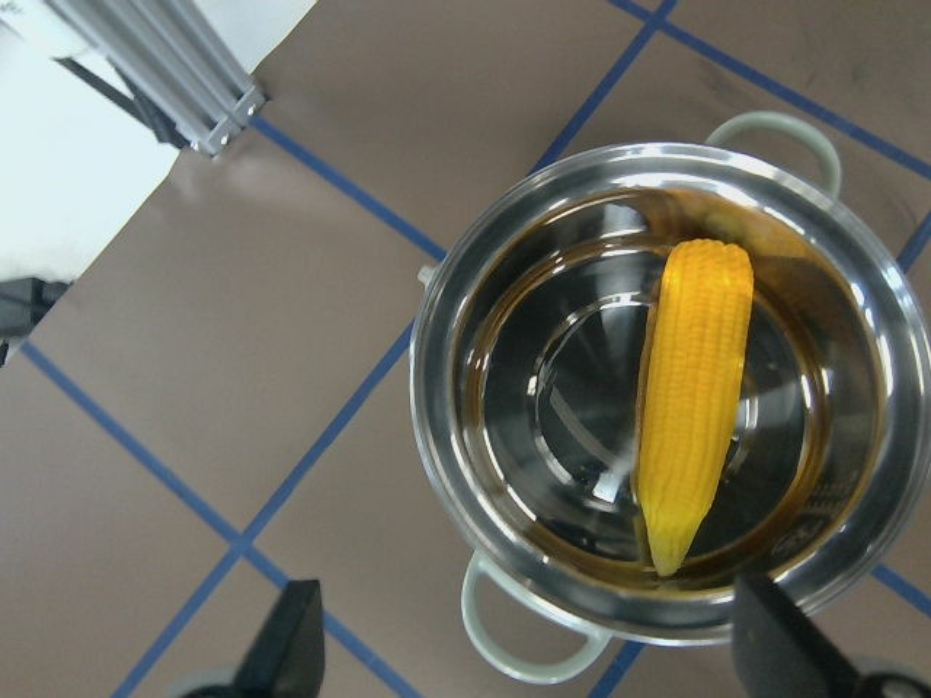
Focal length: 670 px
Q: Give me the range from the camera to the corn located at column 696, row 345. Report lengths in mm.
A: 355 mm from the camera.
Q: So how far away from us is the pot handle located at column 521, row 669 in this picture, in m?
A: 0.307 m or so.
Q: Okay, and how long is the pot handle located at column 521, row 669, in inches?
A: It's about 2.5 in long.
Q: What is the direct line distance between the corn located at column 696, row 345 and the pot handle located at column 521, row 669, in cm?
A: Somewhere around 18.3 cm.
